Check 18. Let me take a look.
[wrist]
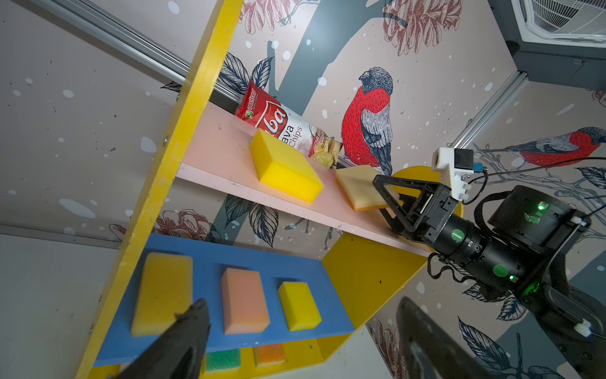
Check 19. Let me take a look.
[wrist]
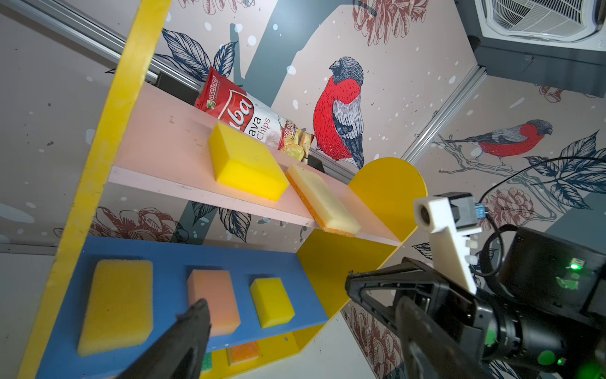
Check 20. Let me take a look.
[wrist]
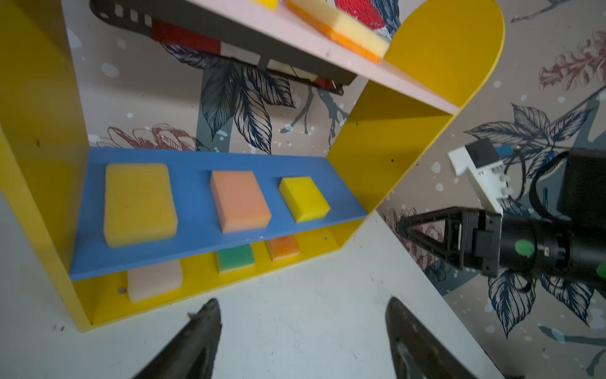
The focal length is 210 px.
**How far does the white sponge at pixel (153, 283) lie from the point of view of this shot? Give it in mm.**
329 millimetres

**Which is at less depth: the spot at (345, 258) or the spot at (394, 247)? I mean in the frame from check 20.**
The spot at (345, 258)

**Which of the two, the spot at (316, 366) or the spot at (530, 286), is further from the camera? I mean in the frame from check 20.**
The spot at (530, 286)

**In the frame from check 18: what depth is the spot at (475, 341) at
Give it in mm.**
603 millimetres

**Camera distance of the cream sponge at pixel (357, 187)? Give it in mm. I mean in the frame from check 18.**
360 millimetres

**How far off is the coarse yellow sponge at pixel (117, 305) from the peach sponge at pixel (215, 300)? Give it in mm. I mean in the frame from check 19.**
132 millimetres

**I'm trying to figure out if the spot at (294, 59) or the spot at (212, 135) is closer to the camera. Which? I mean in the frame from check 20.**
The spot at (294, 59)

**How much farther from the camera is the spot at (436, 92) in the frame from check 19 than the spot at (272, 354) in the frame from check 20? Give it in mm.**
371 millimetres

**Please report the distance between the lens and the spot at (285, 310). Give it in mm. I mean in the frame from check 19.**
440 millimetres

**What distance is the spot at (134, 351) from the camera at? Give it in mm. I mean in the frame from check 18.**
269 millimetres

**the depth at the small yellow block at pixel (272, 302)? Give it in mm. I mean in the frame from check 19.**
436 millimetres

